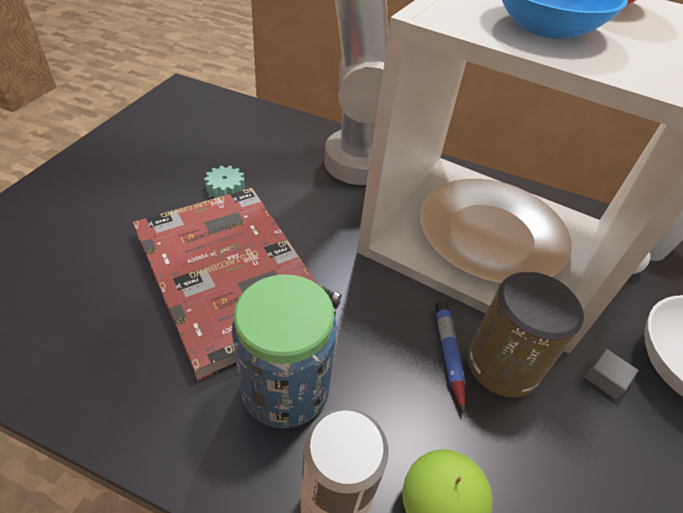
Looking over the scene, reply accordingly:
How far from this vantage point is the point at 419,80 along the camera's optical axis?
1.581 ft

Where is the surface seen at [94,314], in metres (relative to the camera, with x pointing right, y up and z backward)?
(-0.257, -0.060, -0.510)

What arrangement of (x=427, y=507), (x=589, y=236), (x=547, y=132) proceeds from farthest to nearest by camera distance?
(x=547, y=132) > (x=589, y=236) > (x=427, y=507)

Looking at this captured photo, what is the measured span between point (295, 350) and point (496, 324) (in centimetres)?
18.7

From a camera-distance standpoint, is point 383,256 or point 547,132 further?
point 547,132

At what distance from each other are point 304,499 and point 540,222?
0.450m

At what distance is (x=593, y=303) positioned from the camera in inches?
18.34

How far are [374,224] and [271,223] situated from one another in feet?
0.416

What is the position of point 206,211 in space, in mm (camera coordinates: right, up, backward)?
(-165, 55, -597)

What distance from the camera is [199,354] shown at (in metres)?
0.464

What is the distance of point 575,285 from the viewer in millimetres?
570

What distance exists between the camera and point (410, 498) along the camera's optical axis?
369 millimetres

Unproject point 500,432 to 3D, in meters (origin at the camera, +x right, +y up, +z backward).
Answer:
(0.148, -0.163, -0.457)

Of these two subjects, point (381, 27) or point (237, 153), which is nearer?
point (381, 27)

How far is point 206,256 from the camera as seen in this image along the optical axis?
1.799ft

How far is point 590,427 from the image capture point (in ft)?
1.530

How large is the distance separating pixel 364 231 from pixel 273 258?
0.109 metres

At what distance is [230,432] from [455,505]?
201 mm

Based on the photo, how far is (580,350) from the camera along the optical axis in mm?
526

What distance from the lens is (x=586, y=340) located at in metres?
0.535

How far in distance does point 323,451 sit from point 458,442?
0.196 metres

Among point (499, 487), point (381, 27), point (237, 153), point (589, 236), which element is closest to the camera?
point (499, 487)
